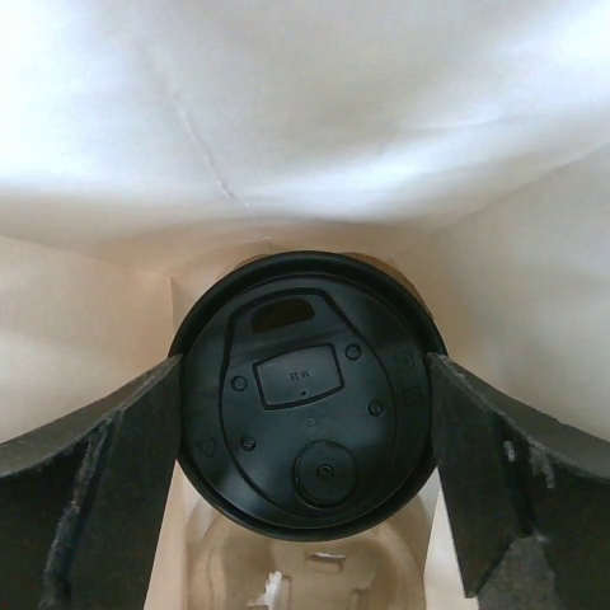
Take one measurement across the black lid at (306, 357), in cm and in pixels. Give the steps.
Real size ≈ 8.6 cm
Endpoints: (289, 538), (317, 253)
Size in the image = sqrt((317 - 289)^2 + (538 - 253)^2) = 286 px
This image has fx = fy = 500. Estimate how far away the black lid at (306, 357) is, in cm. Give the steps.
Distance = focal length * real size / size in the image = 500 * 8.6 / 286 = 15.0 cm
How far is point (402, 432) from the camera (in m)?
0.15
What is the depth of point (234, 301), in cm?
15.6
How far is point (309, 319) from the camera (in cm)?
15.5
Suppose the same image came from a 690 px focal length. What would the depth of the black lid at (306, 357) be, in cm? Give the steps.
Distance = focal length * real size / size in the image = 690 * 8.6 / 286 = 20.7 cm
